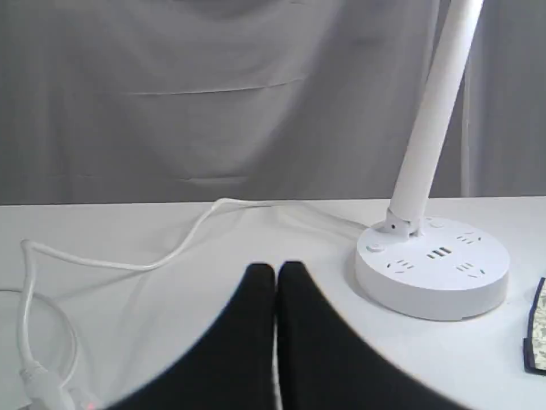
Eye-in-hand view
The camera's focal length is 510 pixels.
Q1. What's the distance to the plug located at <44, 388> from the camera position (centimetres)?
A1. Close to 32.4 cm.

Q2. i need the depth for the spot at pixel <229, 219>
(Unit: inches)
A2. Roughly 26.1 in from the viewpoint.

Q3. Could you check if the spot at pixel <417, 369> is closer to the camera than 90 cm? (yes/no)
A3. yes

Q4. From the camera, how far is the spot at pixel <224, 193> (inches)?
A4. It's roughly 61.1 in from the lens.

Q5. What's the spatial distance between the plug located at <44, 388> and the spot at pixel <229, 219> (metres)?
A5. Roughly 0.361 m.

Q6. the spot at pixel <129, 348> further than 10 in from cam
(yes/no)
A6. yes

